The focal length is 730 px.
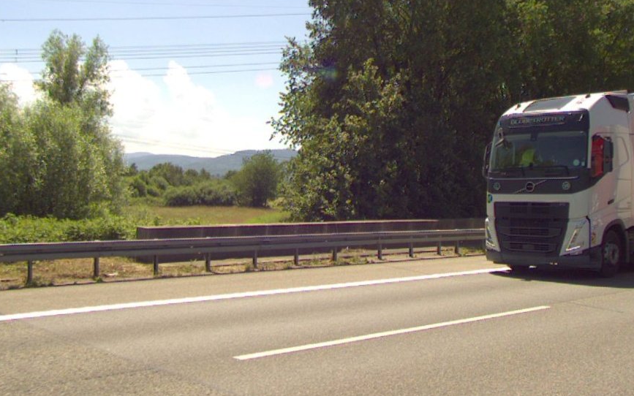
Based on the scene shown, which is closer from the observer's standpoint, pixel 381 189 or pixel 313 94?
pixel 381 189

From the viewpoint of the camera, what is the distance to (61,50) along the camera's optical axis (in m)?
48.6

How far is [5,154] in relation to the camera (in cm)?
3009

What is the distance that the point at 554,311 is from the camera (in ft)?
33.5

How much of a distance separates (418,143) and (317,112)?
7585 mm

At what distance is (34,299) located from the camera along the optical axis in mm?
10742

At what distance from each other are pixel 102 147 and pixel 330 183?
58.4ft

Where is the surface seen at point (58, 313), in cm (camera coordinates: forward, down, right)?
(939, 146, -342)

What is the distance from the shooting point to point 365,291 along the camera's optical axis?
1212 centimetres

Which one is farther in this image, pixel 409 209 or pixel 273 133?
pixel 273 133

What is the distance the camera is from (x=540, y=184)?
15688mm

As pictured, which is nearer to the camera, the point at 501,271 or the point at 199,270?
the point at 199,270

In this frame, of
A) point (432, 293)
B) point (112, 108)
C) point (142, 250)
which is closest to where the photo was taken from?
point (432, 293)

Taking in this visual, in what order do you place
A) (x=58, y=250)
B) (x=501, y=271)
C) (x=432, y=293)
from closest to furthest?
(x=432, y=293)
(x=58, y=250)
(x=501, y=271)

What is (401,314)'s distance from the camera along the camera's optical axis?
9750 millimetres

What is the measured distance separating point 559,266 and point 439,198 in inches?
446

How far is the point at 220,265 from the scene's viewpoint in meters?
16.1

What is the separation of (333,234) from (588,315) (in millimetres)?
8652

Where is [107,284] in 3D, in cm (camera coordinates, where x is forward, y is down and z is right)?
(1254, 147, -369)

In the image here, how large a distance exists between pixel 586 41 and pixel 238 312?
28.2 metres

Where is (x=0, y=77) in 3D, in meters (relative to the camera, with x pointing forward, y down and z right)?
(51.87, -8.58, -23.25)

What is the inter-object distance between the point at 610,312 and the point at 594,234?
215 inches

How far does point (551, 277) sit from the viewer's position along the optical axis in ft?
48.9
